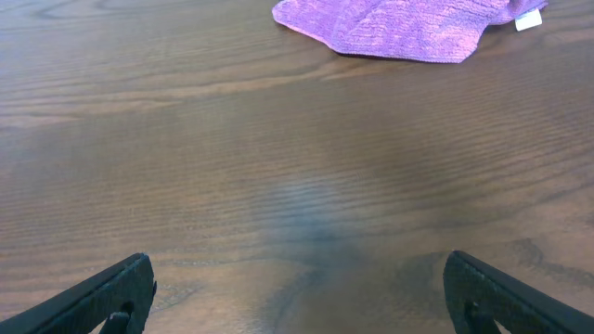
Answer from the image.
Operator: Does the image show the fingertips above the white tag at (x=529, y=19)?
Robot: no
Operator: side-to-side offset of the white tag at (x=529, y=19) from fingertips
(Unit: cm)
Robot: 23.6 to the right
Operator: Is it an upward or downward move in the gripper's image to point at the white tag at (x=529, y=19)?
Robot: up
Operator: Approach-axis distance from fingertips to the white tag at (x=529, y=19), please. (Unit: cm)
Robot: 26.5
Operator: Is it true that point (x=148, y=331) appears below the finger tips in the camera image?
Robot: yes
